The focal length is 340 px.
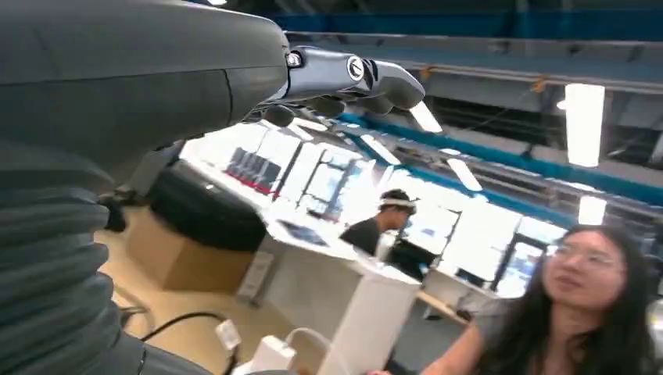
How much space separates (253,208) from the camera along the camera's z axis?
33.75 inches

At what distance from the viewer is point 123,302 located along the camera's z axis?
62.0cm
